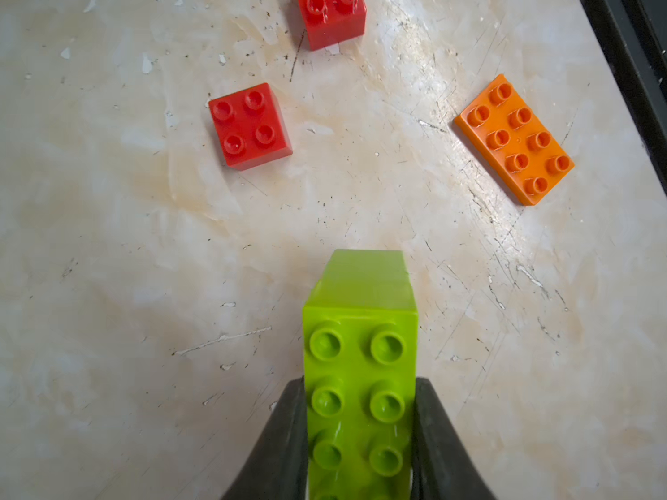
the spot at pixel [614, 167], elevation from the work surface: 0.0 cm
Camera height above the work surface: 17.2 cm
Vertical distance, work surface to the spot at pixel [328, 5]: 1.8 cm
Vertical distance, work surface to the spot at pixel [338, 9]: 1.9 cm
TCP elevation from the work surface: 7.9 cm
